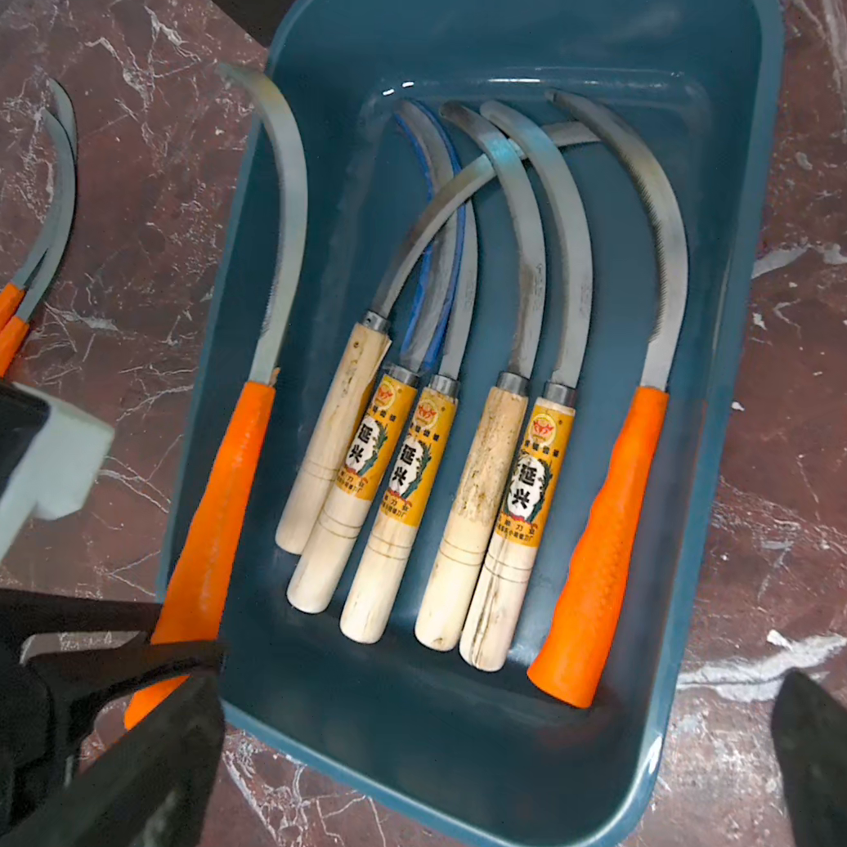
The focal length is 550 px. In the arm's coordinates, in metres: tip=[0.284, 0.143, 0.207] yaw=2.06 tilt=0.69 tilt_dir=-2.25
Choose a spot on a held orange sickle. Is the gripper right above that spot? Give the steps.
Held orange sickle: at (222, 499)
Going straight down, the gripper lands at: (610, 567)
Gap right in the image: about -0.151 m
Gap up in the image: about 0.029 m
Image right, in the arm's axes = (cos(yaw), sin(yaw)) = (cos(2.06), sin(2.06)) = (-0.470, 0.883)
Image up, in the arm's axes = (-sin(yaw), cos(yaw)) = (-0.883, -0.470)
Move = gap right * image right + gap up * image up = -0.151 * (-0.470, 0.883) + 0.029 * (-0.883, -0.470) = (0.045, -0.147) m
New position = tip + move = (0.284, 0.143) + (0.045, -0.147) = (0.329, -0.004) m
Length of the move = sqrt(0.045^2 + (-0.147)^2) = 0.154 m
Lined up (within 0.02 m)? 0.154 >= 0.02, so no
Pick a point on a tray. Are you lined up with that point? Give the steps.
Tray: at (752, 160)
Going straight down, the gripper lands at: (610, 567)
Gap right in the image: about 0.064 m
Gap up in the image: about 0.150 m
Image right, in the arm's axes = (cos(yaw), sin(yaw)) = (cos(2.06), sin(2.06)) = (-0.470, 0.883)
Image up, in the arm's axes = (-sin(yaw), cos(yaw)) = (-0.883, -0.470)
Move = gap right * image right + gap up * image up = 0.064 * (-0.470, 0.883) + 0.150 * (-0.883, -0.470) = (-0.163, -0.014) m
New position = tip + move = (0.284, 0.143) + (-0.163, -0.014) = (0.121, 0.129) m
Length of the move = sqrt((-0.163)^2 + (-0.014)^2) = 0.164 m
Lined up (within 0.02 m)? 0.164 >= 0.02, so no
